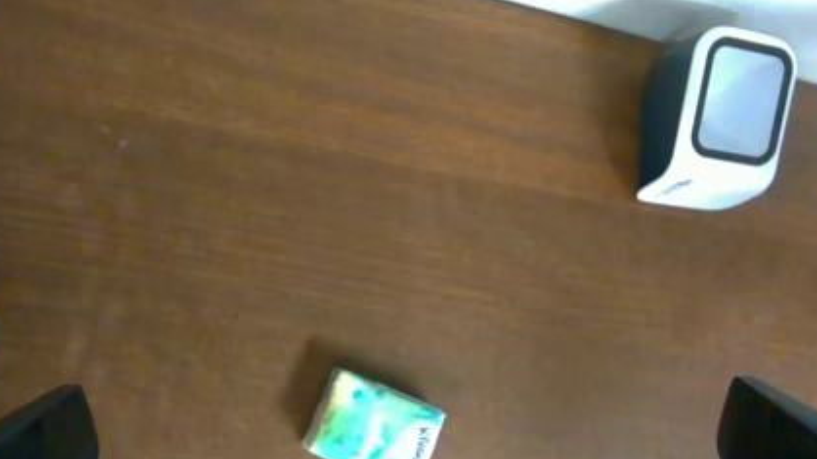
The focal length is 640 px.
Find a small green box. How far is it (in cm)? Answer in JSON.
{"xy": [374, 434], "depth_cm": 38.8}
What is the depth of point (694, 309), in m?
0.502
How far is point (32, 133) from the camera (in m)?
0.398
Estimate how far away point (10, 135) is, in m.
0.395
